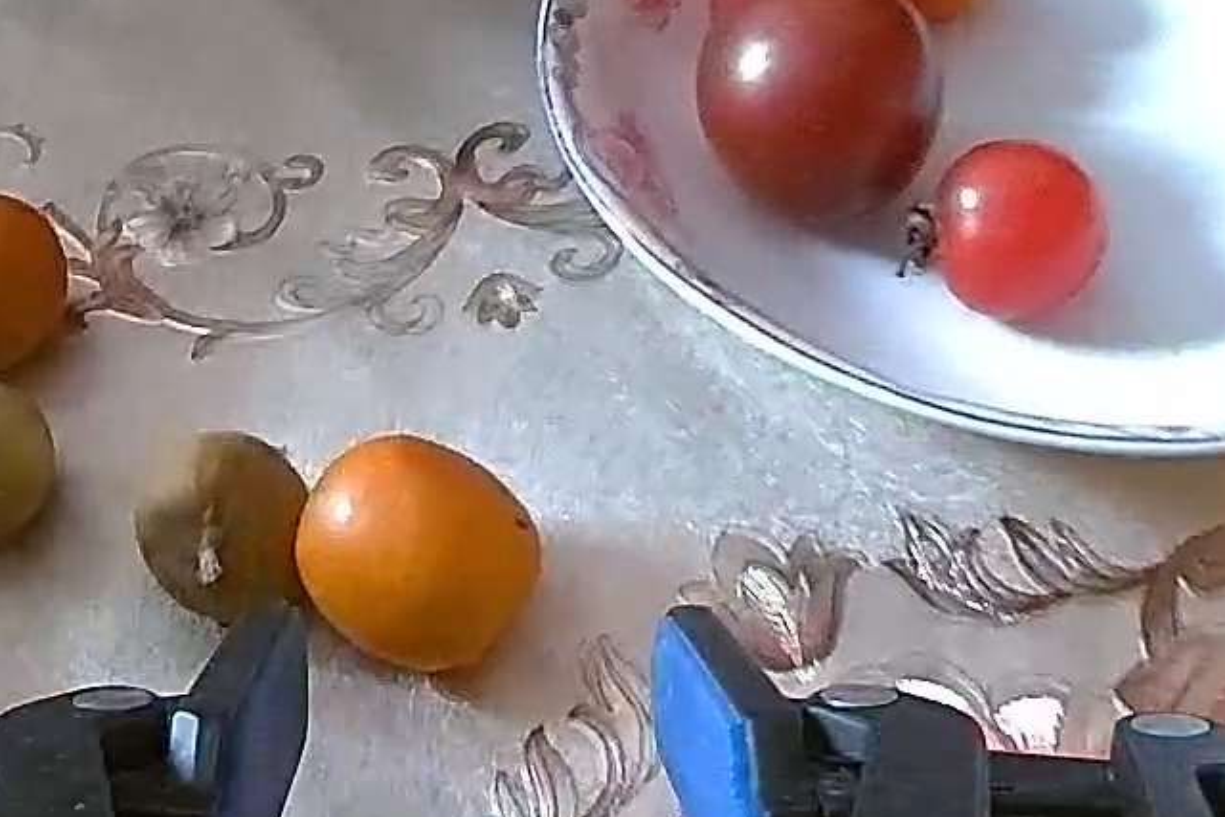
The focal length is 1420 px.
In standard image coordinates, where y grows downward, which of the small red tomato at <1019, 209> or the orange at <412, 546> has the larger y value?
The orange.
If this photo were mirrored by mistake, on which side of the orange at <412, 546> would the small red tomato at <1019, 209> appear, right or left?
Left.
Viewing this photo upside down, on which side of the orange at <412, 546> does the small red tomato at <1019, 209> appear: right or left?
Left.
